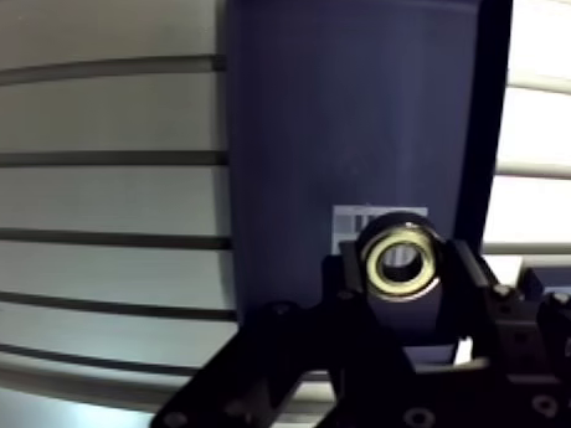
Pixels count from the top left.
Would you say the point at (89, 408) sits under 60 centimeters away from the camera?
yes
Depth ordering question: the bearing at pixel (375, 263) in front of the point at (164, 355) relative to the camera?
yes
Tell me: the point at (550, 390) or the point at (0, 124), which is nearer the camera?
point at (550, 390)
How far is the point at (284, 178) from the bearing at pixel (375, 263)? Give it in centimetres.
8.3
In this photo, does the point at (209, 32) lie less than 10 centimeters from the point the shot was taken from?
no
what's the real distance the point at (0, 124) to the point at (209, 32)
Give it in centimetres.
13.8
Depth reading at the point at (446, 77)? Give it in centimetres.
21.7
